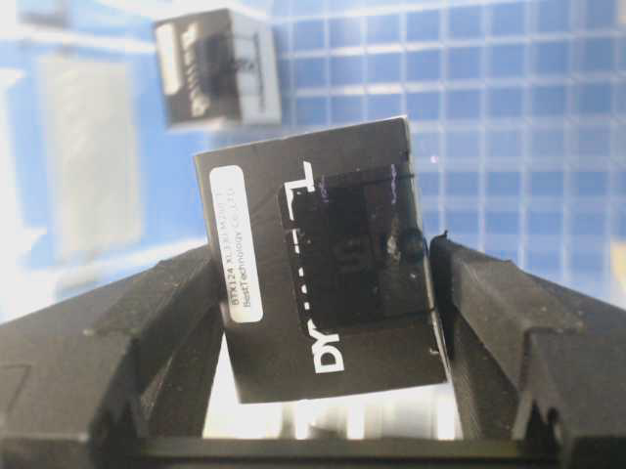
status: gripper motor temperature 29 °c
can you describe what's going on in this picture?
a dark gripper is reaching in from the bottom with a black box with white lettering and a white label between its jaws. another similar black box sits blurred behind it, near the top left. the background is bright and out of focus, with a blue and white grid on the right.
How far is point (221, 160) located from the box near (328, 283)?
About 0.033 m
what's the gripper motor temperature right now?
the gripper motor is at 29 °c.
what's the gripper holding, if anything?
a black box with white lettering
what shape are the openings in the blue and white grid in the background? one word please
square
